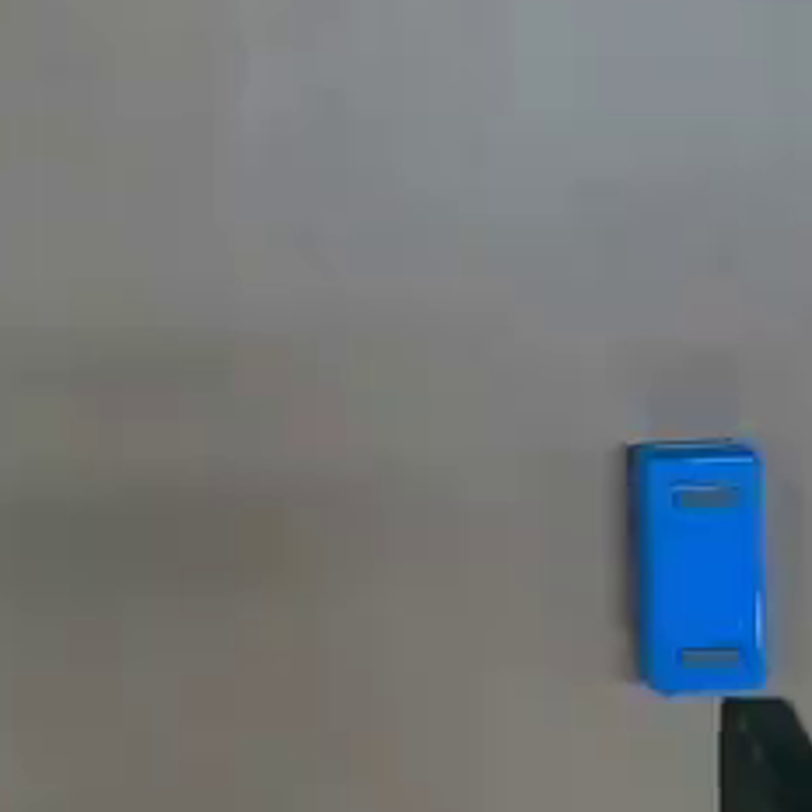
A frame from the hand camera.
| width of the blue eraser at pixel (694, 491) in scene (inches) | 2.2 |
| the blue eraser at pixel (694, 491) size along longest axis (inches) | 4.4 |
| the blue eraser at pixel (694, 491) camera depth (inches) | 23.5 |
